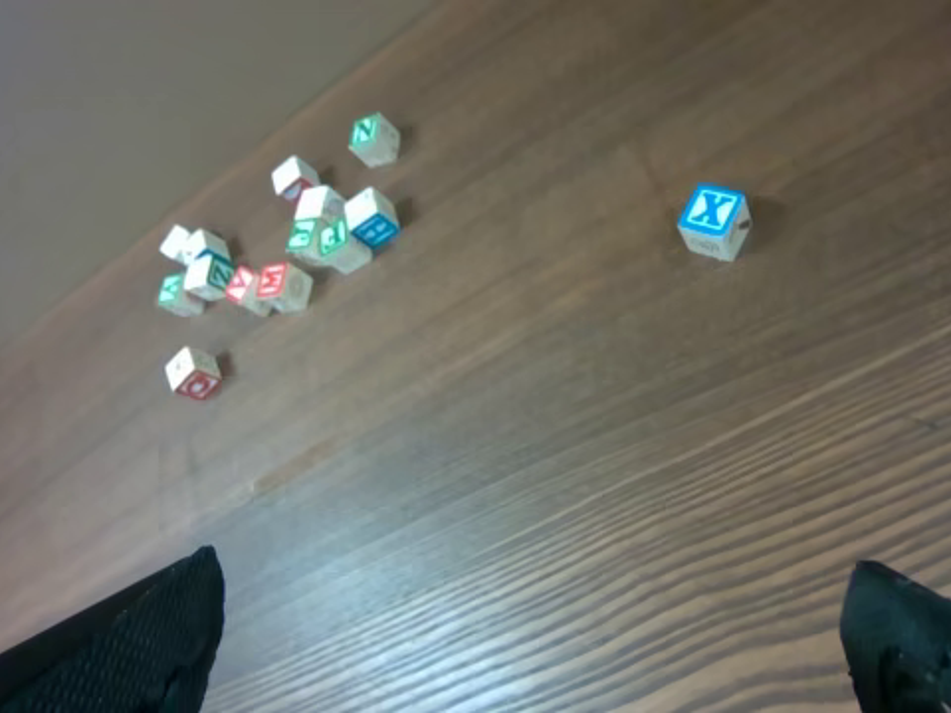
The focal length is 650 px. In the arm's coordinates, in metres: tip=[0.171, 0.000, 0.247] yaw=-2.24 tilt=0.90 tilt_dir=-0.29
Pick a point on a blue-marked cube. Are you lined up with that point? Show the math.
Blue-marked cube: pixel (718, 210)
Going straight down, the gripper lands at: (758, 609)
Gap right in the image ≈ 0.007 m, after correcting for the viewing angle (in raw pixels, the point is left of the landing spot)
Gap up in the image ≈ 0.212 m
Image right, in the arm's axes = (cos(yaw), sin(yaw)) = (cos(-2.24), sin(-2.24)) = (-0.620, -0.784)
Image up, in the arm's axes = (-sin(yaw), cos(yaw)) = (0.784, -0.620)
Move = gap right × image right + gap up × image up = 0.007 × (-0.620, -0.784) + 0.212 × (0.784, -0.620) = (0.162, -0.137) m
Goal = tip + move = (0.171, 0.000) + (0.162, -0.137) = (0.333, -0.137) m
Distance to move = √(0.162² + (-0.137)²) = 0.212 m
Lined up (within 0.02 m)? 0.212 ≥ 0.02, so no
